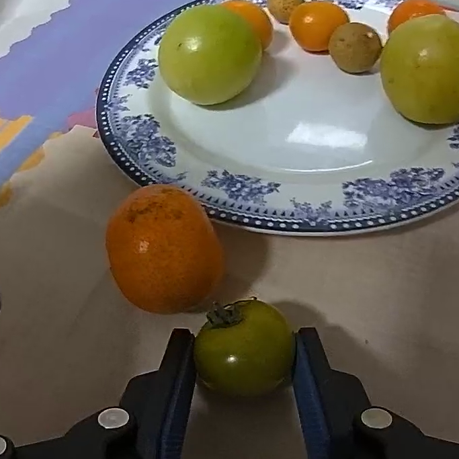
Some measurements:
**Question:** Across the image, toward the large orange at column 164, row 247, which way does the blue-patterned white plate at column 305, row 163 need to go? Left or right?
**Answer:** Left

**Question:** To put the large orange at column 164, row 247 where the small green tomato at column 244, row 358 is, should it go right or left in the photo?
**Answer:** Right

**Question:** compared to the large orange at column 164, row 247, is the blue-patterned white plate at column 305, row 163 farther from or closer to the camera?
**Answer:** Farther

